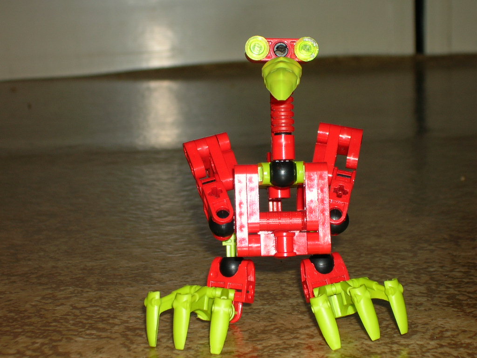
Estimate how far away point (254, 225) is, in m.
0.464
